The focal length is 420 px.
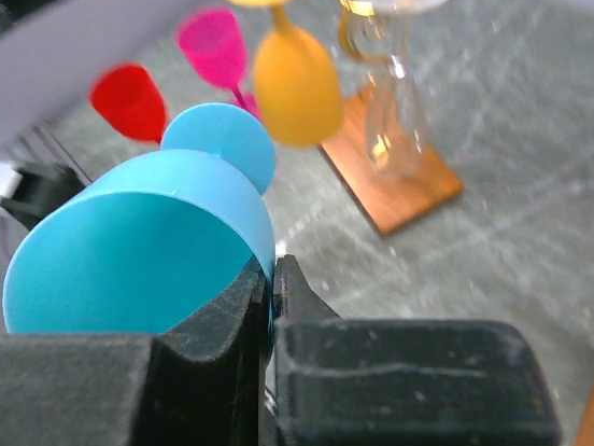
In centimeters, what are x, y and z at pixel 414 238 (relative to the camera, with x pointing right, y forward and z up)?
(14.7, 53.2, -1.9)

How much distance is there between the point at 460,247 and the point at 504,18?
39.2 cm

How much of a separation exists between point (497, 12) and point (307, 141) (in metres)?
0.47

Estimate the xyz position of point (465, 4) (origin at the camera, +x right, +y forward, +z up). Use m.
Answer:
(0.275, 0.677, 0.356)

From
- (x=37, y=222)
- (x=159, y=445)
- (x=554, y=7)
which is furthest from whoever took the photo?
(x=554, y=7)

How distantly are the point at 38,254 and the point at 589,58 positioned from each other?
0.71m

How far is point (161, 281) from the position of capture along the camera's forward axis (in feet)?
0.55

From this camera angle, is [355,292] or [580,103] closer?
[355,292]

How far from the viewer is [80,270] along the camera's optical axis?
0.14 meters

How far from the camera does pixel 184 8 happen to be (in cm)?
82.9

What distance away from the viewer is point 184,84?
73.8 cm

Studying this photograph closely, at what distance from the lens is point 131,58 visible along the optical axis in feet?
2.66

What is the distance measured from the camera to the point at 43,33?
685 mm

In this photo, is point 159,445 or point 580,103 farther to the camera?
point 580,103

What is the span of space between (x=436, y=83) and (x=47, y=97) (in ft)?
2.22

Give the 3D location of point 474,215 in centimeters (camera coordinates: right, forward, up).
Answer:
(22.1, 52.9, 0.9)

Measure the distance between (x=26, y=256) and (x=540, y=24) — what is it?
74.5 centimetres

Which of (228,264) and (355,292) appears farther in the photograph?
(355,292)

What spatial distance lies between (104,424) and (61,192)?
573 millimetres

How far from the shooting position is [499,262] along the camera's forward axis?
49.9 cm

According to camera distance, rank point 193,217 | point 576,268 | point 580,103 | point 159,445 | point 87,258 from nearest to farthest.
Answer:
point 159,445 < point 87,258 < point 193,217 < point 576,268 < point 580,103

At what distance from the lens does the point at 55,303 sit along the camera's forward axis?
0.14 meters

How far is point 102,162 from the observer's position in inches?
27.65
